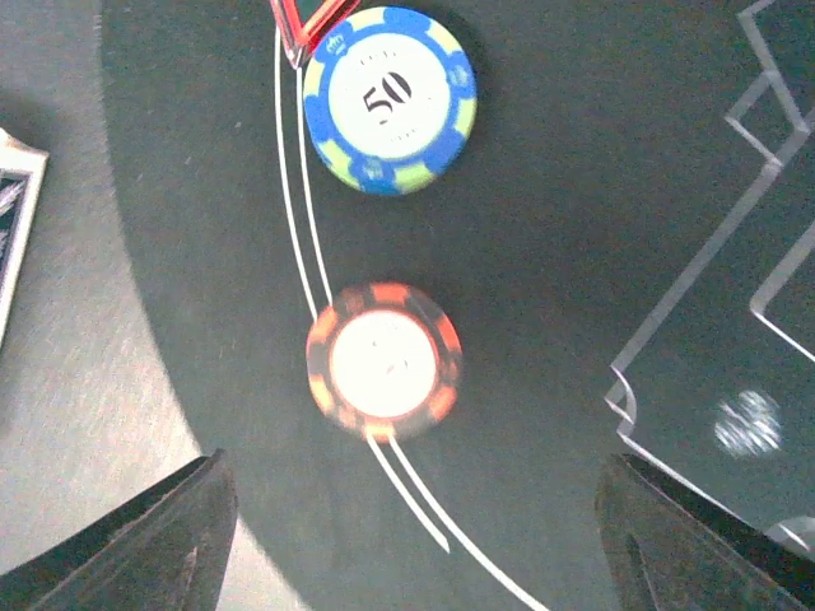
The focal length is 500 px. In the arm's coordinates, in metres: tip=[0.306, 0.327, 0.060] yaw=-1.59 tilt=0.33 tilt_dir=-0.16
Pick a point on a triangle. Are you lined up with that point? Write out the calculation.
Triangle: pixel (306, 26)
Going straight down, the gripper lands at: (409, 418)
Error right in the image: about -0.025 m
Error up in the image: about 0.099 m
Image right, in the arm's axes = (cos(yaw), sin(yaw)) = (cos(-1.59), sin(-1.59)) = (-0.019, -1.000)
Image up, in the arm's axes = (-sin(yaw), cos(yaw)) = (1.000, -0.019)
Move = error right * image right + error up * image up = -0.025 * (-0.019, -1.000) + 0.099 * (1.000, -0.019) = (0.099, 0.023) m
Target = tip + move = (0.306, 0.327) + (0.099, 0.023) = (0.405, 0.350) m
Distance to move = sqrt(0.099^2 + 0.023^2) = 0.102 m
Lined up (within 0.02 m)? 0.102 >= 0.02, so no
